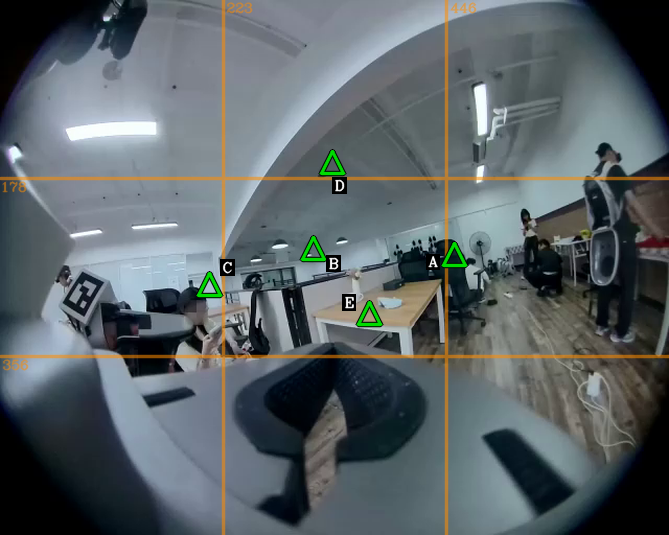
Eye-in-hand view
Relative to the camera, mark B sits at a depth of 23 ft.
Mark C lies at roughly 14 ft from the camera.
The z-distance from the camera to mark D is 11 ft.
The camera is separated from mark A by 5 ft.
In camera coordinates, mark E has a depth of 3 ft.
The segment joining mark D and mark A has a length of 10 ft.
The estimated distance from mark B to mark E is 20 ft.
